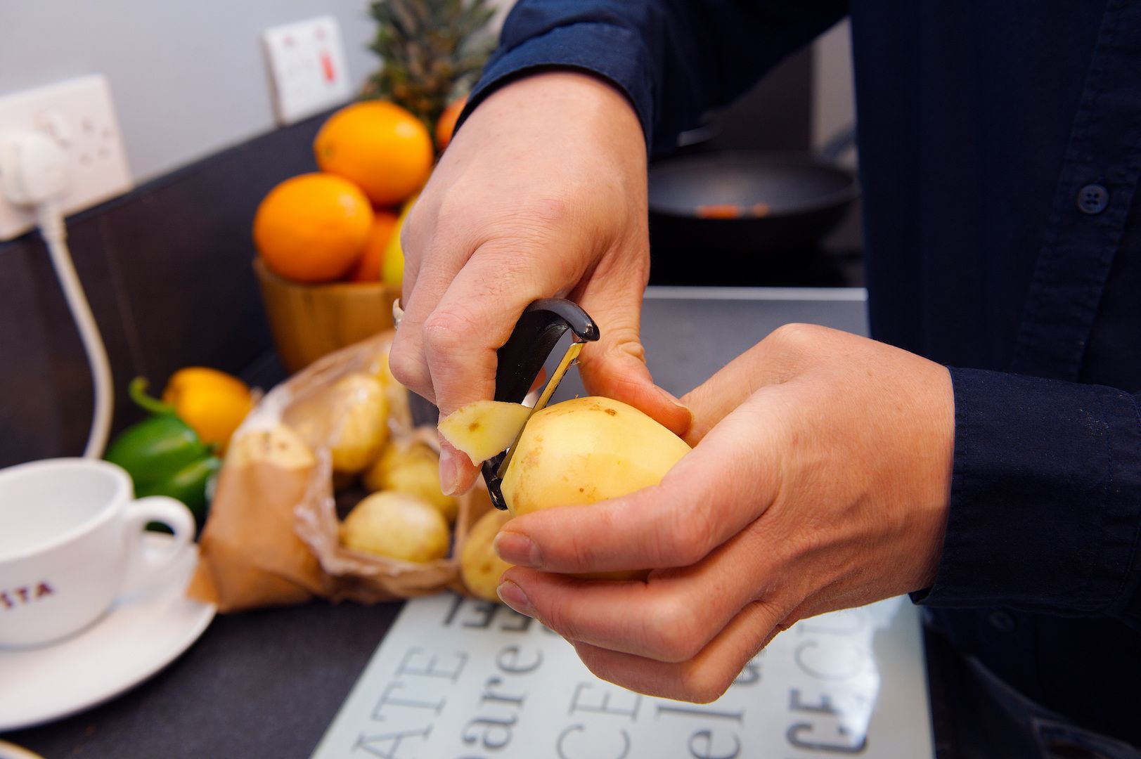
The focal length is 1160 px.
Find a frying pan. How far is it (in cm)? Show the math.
Pixel: (745, 201)
Endpoints: (649, 206), (857, 194)
Size in the image = sqrt((857 - 649)^2 + (206 - 194)^2) = 208 px
True size: about 19.5 cm
Depth = focal length * true size / size in the image = 1160 * 19.5 / 208 = 108.8 cm
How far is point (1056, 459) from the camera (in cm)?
42.7
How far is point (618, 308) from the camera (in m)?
0.511
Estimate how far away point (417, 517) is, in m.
0.664
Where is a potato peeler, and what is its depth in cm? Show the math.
Pixel: (529, 367)
Endpoints: (492, 501), (562, 300)
Size in the image = sqrt((562 - 492)^2 + (501 - 300)^2) = 213 px
True size: about 8.5 cm
Depth = focal length * true size / size in the image = 1160 * 8.5 / 213 = 46.3 cm
